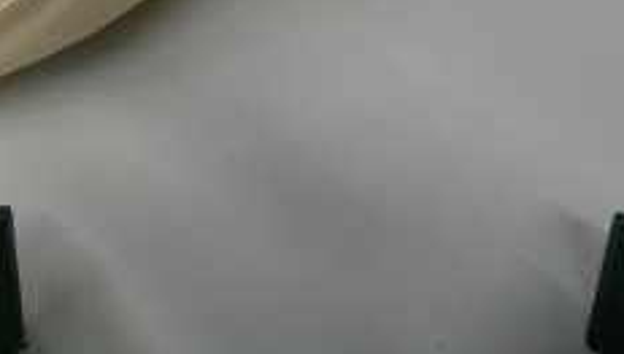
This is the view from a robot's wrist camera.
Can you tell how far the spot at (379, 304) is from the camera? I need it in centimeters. approximately 10.2 cm
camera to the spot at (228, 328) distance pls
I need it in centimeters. approximately 9.7 cm
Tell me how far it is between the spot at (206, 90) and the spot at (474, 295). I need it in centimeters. approximately 6.4 cm
